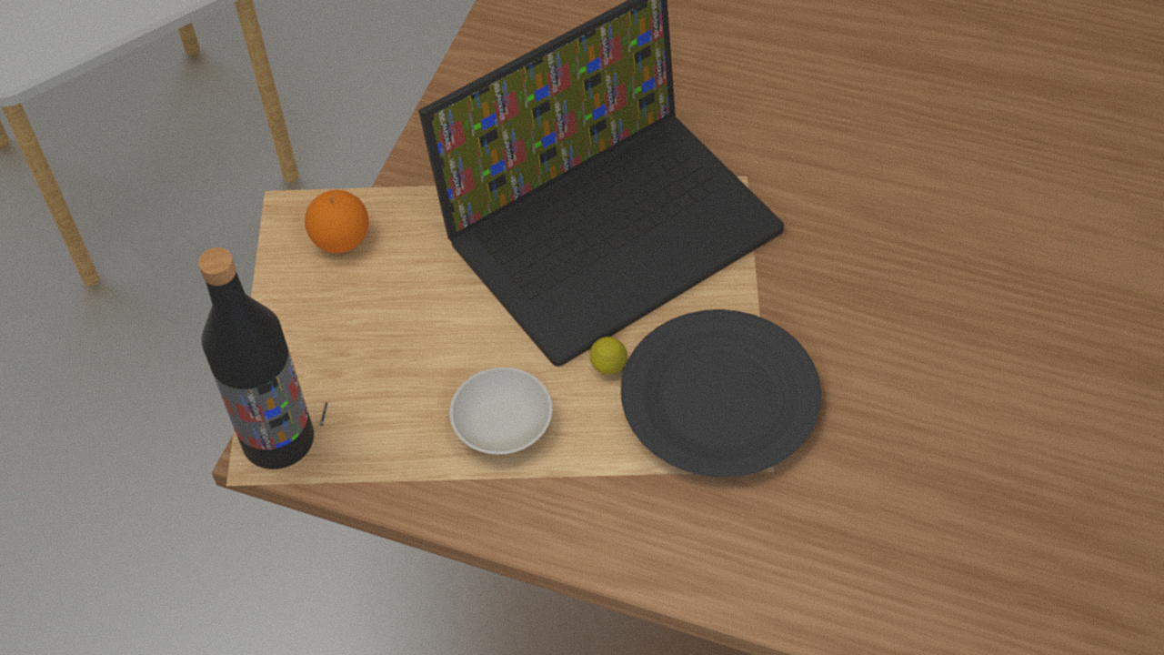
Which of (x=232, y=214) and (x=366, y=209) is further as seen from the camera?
(x=232, y=214)

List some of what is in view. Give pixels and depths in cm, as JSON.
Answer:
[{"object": "bottle", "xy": [253, 369], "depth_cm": 154.4}, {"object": "ball", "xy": [608, 356], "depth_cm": 171.2}]

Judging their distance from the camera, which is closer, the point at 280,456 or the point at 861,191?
the point at 280,456

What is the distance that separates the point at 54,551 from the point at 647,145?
1.154 metres

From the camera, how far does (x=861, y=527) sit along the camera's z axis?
1628 millimetres

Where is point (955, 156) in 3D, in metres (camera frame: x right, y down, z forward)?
(0.430, -0.197, 1.900)

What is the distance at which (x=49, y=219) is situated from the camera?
9.260ft

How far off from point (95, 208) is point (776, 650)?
5.606ft

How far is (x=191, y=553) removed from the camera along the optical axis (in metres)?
2.441

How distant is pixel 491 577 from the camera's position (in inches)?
94.56

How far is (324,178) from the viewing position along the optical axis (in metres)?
2.855

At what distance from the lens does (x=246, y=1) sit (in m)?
2.511

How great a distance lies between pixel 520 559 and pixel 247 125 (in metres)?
1.533

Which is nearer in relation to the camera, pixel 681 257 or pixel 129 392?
pixel 681 257

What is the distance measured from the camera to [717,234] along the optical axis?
6.006 feet

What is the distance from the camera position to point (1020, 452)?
5.481 ft

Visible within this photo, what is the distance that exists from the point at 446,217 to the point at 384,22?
4.448 ft

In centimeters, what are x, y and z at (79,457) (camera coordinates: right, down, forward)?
(-77.5, 20.0, 254.5)
